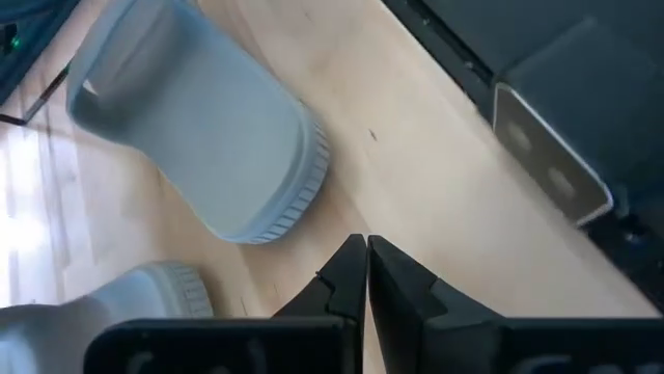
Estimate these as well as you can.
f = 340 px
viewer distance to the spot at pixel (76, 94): 8.5 in
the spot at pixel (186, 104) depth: 7.8 in
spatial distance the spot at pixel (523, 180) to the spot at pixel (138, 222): 9.6 in
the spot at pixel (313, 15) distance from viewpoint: 8.0 in
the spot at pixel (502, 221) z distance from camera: 5.2 in
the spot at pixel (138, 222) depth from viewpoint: 9.5 in
